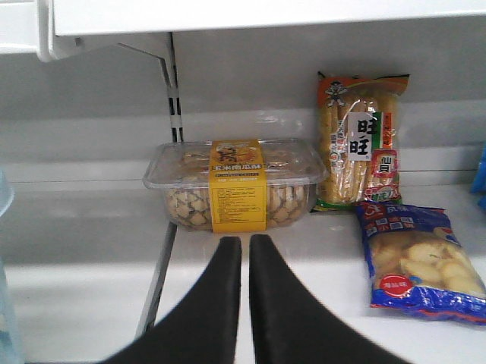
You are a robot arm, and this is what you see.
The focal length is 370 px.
Prompt: Left or right of the gripper: the blue bag near column 417, row 262?
Response: right

Prompt: How far past the fingertips, in the pointing direction, is the blue bag near column 417, row 262? A rough figure will do.
Response: around 23 centimeters

